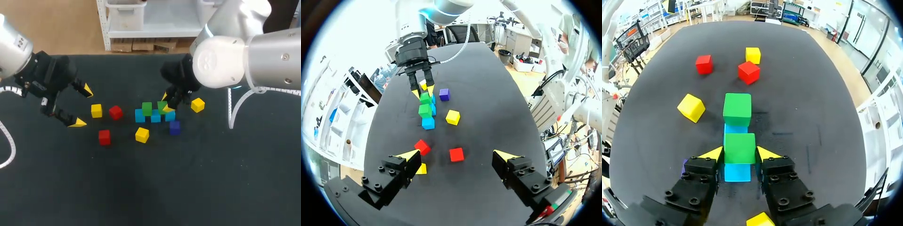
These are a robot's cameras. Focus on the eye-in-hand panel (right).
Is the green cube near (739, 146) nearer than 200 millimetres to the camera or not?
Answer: yes
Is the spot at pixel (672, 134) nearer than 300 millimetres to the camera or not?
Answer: yes
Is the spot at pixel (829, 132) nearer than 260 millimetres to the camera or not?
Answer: yes
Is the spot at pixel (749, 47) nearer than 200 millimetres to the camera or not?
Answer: no
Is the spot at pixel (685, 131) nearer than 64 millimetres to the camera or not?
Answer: no
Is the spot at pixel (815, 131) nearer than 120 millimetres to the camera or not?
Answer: no
